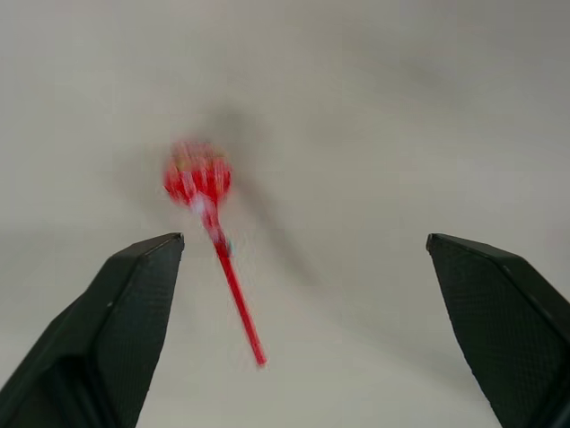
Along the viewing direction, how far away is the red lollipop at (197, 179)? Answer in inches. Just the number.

5.8

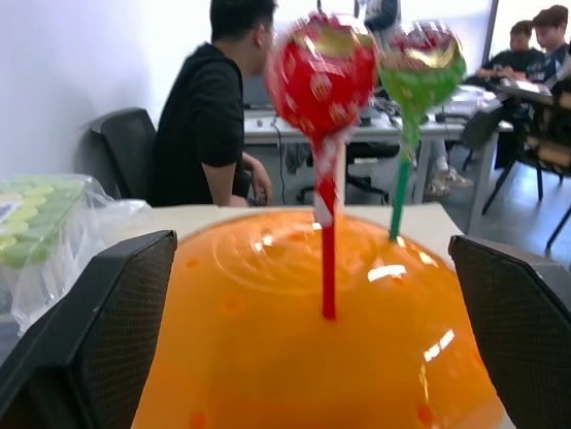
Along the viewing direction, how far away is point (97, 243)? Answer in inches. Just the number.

19.3

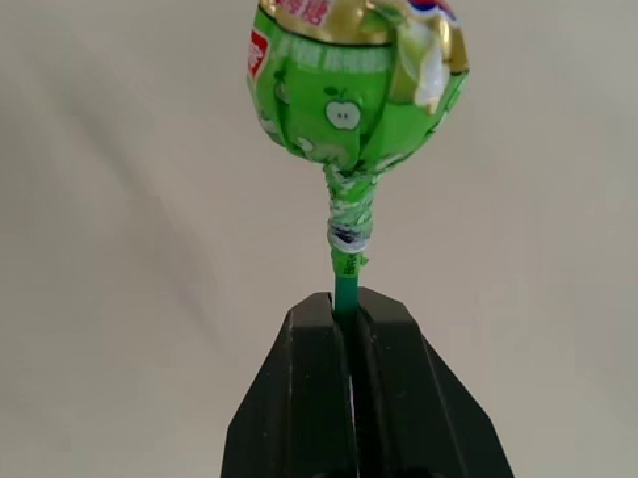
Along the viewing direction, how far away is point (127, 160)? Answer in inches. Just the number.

7.5

